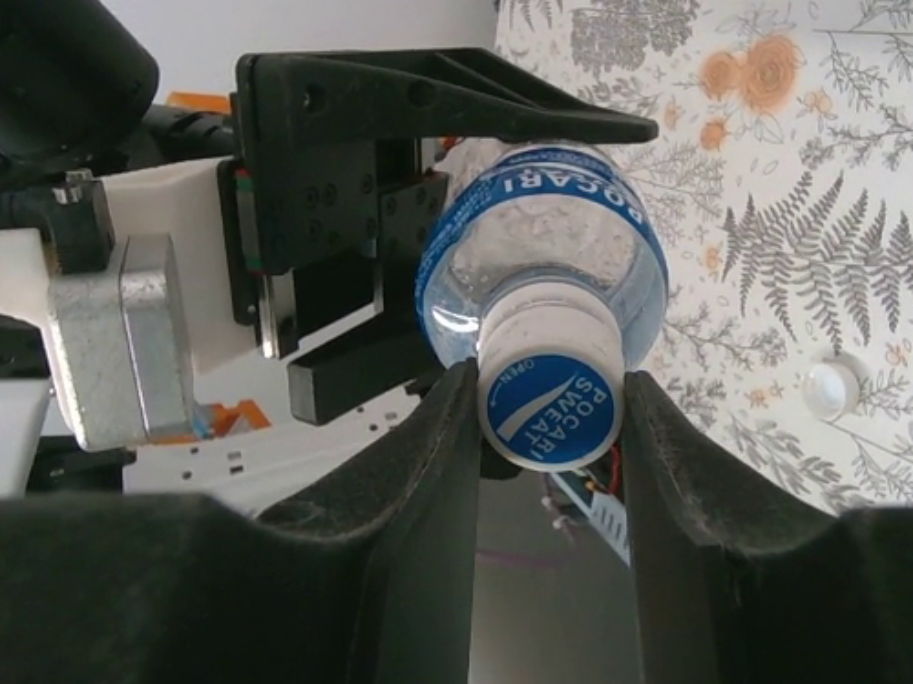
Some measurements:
<question>6 cm: is the white bottle cap at <550, 336> wider than that?</question>
<answer>Nope.</answer>
<question>how long is the white bottle cap at <550, 336>
Report lengths in centimeters. Roughly is fine. Answer in a sentence.</question>
<answer>I make the white bottle cap at <550, 336> about 4 cm.</answer>
<question>depth from camera for the white bottle cap at <550, 336>
Report lengths in centimeters. Roughly is fine. Answer in a sentence.</question>
<answer>It's about 13 cm away.</answer>
<question>What is the depth value of the small white cap at <829, 385> (centimeters)? Roughly is fine. Tell me briefly.</question>
<answer>Approximately 40 cm.</answer>
